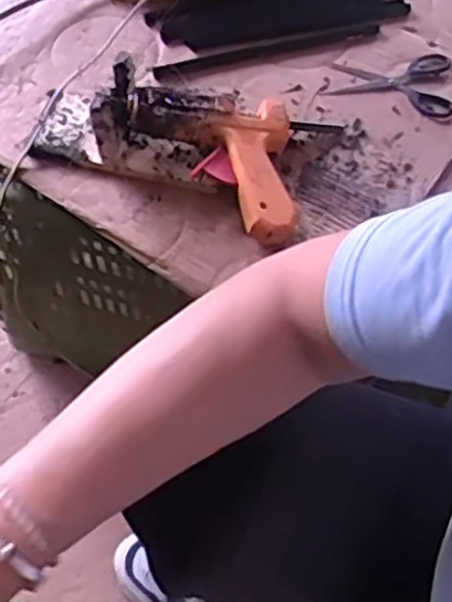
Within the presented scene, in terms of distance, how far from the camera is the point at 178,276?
0.678 metres

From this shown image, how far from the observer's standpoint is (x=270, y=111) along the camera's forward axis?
0.725 meters

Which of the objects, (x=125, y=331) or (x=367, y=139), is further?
(x=125, y=331)

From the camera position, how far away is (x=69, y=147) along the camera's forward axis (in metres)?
0.737

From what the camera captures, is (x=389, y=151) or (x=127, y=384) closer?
(x=127, y=384)

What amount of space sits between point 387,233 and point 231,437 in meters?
0.148

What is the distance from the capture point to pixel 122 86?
69.6 cm

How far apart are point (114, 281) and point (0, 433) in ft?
0.889

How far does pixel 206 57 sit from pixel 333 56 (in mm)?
143

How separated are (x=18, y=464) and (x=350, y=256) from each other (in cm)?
19.3

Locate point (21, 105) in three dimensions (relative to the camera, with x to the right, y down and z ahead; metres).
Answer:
(-0.216, -0.207, 0.782)

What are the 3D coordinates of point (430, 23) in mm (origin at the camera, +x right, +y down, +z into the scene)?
(239, -324, 840)

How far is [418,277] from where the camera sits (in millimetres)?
322

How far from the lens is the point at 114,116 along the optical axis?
68.2 cm

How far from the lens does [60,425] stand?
1.264 feet

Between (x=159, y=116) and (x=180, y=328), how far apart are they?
35.2 cm

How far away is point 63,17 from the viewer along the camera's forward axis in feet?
2.761

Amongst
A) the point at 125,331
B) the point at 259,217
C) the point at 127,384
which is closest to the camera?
the point at 127,384

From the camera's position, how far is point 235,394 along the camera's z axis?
399 mm

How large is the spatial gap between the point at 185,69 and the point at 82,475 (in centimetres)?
53.8

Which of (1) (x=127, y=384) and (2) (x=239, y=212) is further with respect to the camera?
(2) (x=239, y=212)

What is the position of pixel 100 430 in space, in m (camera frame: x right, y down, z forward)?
(-0.062, 0.063, 0.379)

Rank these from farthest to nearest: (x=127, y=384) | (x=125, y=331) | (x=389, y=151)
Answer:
(x=125, y=331) → (x=389, y=151) → (x=127, y=384)
